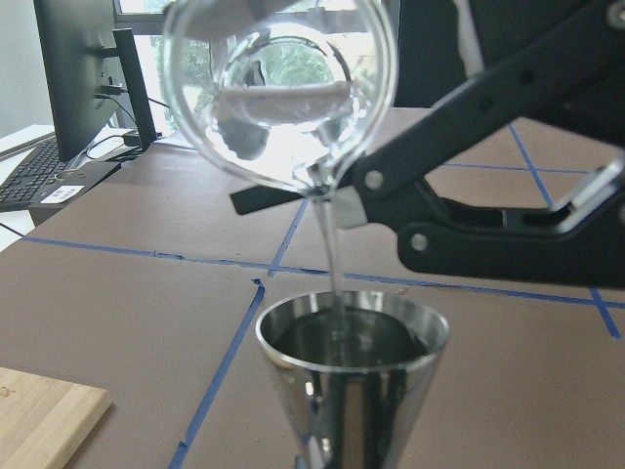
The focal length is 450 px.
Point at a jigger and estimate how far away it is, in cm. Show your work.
Position in the image: (353, 371)
Endpoints: (272, 380), (431, 380)
Apparent size = 431 - 272 = 159 px
True size: about 5.4 cm
Distance = focal length * true size / apparent size = 450 * 5.4 / 159 = 15.3 cm
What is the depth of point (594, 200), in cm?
11.8
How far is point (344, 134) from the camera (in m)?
0.135
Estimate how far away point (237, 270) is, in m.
0.608
